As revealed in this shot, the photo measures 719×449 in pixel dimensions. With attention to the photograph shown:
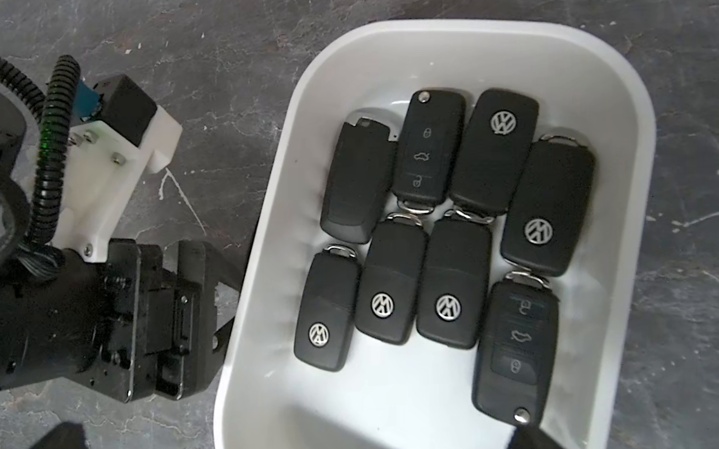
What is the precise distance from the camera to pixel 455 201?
0.253 metres

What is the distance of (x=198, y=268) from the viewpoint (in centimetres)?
21.3

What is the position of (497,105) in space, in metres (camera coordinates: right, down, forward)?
(0.074, -0.062, 0.248)

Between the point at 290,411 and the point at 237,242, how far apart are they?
0.371ft

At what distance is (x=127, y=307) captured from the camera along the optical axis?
193 millimetres

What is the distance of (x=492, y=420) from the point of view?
0.245m

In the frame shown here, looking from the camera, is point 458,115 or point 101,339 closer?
point 101,339

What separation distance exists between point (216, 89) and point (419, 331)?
23.3cm

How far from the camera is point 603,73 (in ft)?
0.665

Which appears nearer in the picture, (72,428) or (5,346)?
(72,428)

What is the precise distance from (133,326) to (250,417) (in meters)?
0.087

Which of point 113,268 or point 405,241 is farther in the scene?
point 405,241

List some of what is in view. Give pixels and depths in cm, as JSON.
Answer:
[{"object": "storage box", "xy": [445, 32], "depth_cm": 21.4}]

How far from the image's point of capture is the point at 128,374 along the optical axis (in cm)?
18.5

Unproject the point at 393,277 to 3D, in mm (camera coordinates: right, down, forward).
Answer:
(17, 28, 254)

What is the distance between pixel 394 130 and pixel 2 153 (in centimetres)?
20.4

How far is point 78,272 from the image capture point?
0.188m

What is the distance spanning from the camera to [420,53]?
23.3 cm
